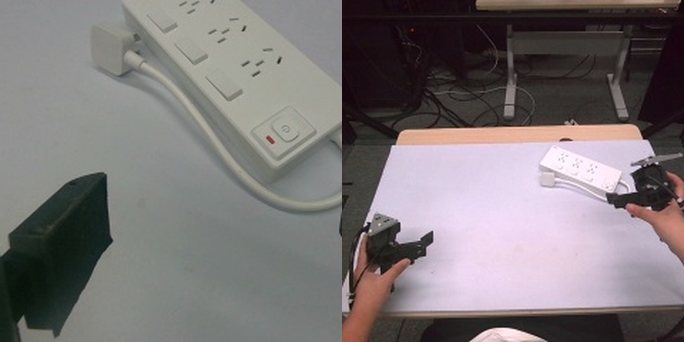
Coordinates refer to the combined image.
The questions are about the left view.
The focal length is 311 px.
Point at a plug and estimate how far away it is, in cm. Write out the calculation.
Position in the image: (111, 49)
Edge pixels: (105, 69), (118, 24)
Size in pixels = sqrt((118 - 105)**2 + (69 - 24)**2) = 47 px
Real size ~ 3.9 cm
Distance = focal length * real size / size in pixels = 311 * 3.9 / 47 = 25.8 cm
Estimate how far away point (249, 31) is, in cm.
25.7
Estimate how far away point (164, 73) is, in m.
0.27
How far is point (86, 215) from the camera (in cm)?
8.2
